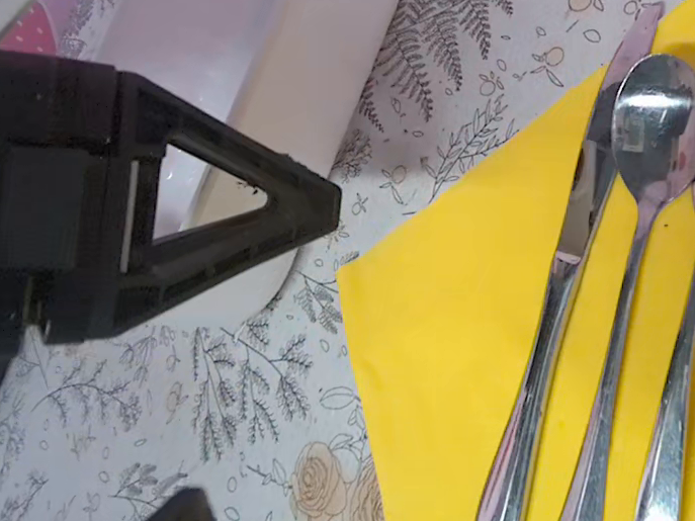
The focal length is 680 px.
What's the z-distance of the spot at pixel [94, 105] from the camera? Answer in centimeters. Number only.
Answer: 18.4
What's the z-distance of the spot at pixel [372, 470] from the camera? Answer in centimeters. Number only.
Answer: 28.7
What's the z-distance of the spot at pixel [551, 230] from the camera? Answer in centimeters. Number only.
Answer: 24.0
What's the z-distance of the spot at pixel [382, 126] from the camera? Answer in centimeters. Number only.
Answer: 32.3
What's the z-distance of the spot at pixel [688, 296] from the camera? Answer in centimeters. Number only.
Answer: 19.3
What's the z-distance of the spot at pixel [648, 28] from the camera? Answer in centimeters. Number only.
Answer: 22.5
